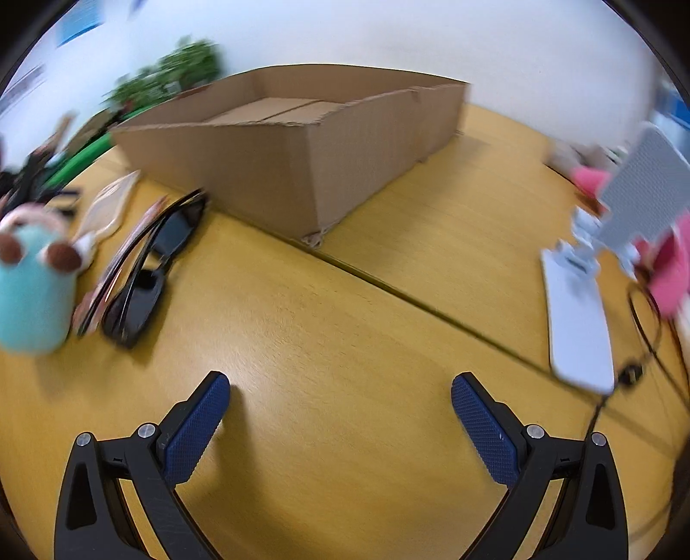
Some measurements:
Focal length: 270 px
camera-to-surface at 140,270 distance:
0.135 metres
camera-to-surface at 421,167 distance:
0.229 metres
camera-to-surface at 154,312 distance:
0.141 metres
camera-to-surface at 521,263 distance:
0.160 metres
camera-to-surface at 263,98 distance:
0.448 metres
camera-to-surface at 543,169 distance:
0.264 metres
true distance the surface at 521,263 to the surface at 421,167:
0.135 metres
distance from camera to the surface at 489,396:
0.085 metres
